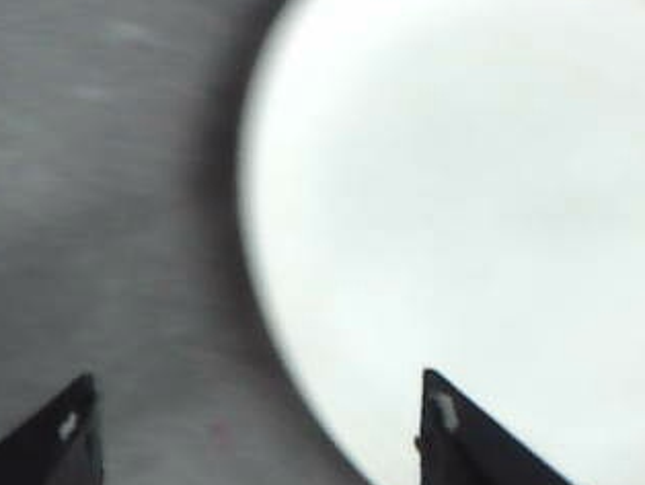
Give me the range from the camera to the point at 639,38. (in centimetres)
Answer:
32 centimetres.
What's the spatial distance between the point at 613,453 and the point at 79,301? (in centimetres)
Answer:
16 centimetres.
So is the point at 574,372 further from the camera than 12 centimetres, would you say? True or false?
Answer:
True.
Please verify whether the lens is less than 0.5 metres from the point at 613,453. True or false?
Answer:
True.
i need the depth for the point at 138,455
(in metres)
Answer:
0.25 metres.
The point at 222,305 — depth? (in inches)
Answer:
10 inches.
